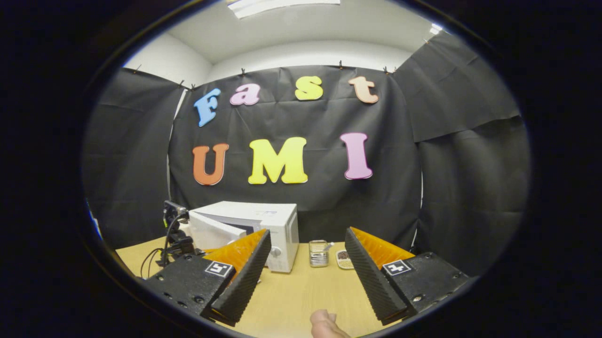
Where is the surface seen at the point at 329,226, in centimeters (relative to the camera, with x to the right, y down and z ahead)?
(15.2, 34.1, 77.2)

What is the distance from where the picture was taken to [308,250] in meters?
0.628

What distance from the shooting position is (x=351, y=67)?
2.696 ft

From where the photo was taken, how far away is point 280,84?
0.860m

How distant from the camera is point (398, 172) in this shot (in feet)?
2.408

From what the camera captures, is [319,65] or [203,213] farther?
[319,65]

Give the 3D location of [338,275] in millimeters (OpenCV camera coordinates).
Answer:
(131, 421, 409)

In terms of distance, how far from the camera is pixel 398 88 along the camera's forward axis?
746 mm

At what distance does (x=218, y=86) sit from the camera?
86.7 centimetres

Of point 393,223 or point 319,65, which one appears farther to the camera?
point 319,65

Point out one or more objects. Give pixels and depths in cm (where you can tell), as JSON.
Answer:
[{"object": "small metal basket", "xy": [319, 253], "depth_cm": 51.2}, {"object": "tabletop", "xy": [291, 291]}, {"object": "microwave", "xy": [253, 227], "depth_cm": 45.1}]

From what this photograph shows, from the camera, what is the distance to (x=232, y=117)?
2.855ft

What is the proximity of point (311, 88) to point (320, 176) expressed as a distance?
2.158 feet

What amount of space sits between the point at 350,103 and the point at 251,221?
878mm

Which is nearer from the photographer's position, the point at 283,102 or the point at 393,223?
the point at 393,223

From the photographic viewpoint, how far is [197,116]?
846mm

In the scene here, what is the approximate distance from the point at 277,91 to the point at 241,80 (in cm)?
36.4

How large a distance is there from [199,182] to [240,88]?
0.819 metres
